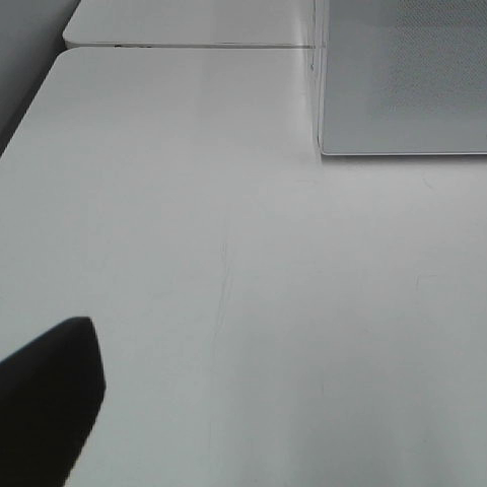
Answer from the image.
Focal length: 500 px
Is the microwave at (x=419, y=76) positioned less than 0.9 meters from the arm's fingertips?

Yes.

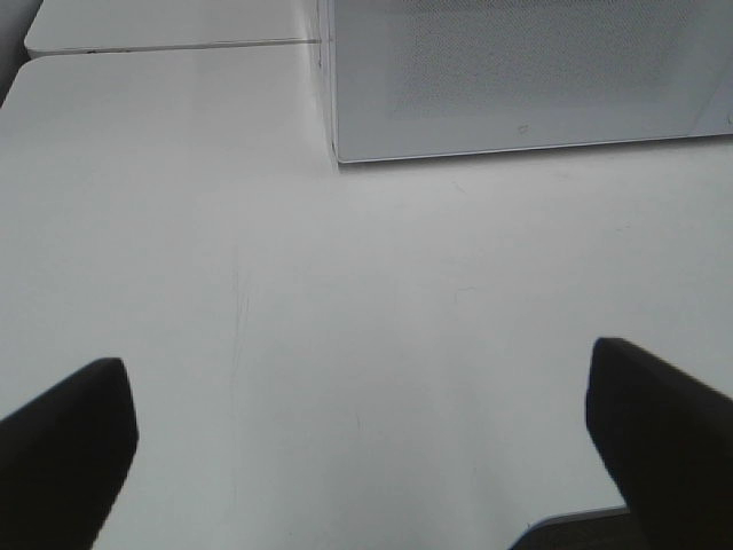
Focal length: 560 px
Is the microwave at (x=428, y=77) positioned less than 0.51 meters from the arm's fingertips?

Yes.

